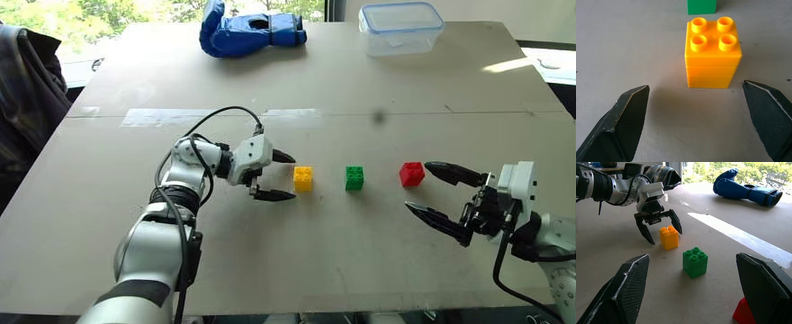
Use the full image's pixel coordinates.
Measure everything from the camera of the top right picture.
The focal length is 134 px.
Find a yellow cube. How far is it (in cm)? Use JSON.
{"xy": [712, 54], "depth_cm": 7.5}
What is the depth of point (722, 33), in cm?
8.2
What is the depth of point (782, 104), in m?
0.06
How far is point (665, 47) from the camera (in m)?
0.13
